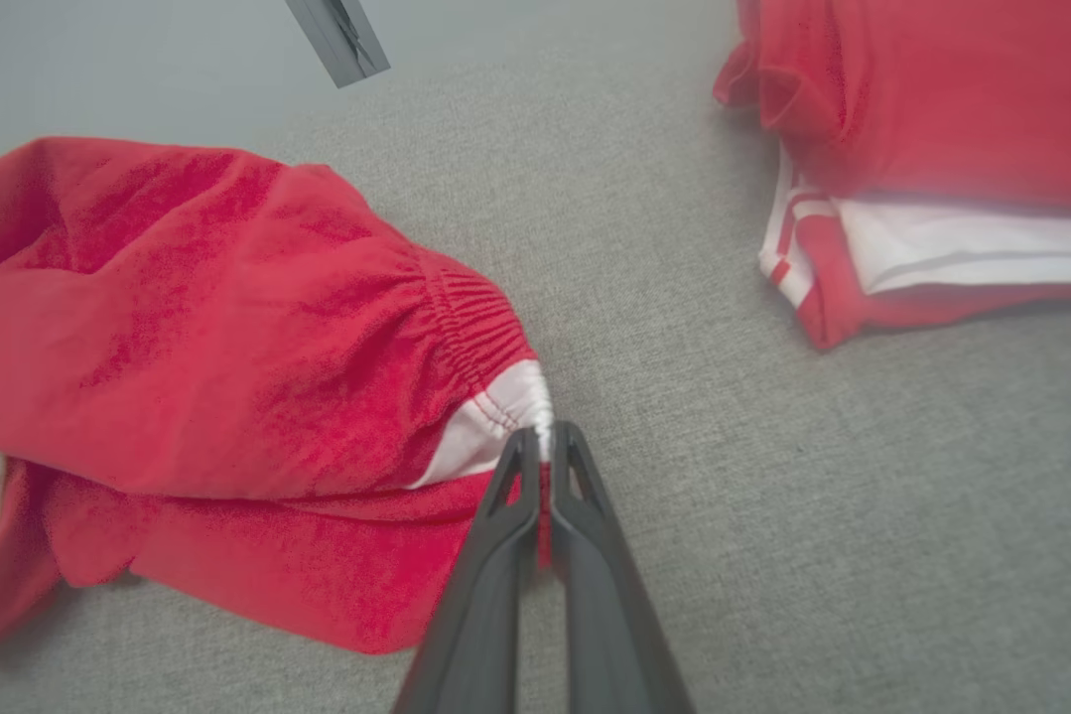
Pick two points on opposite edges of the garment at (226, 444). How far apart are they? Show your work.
True size ≈ 13.9 cm
Edges: (226, 150), (226, 608)
Size in pixels = 608 − 150 = 458 px
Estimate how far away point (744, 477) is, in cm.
12.2
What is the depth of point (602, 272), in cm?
16.0
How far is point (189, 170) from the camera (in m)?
0.155
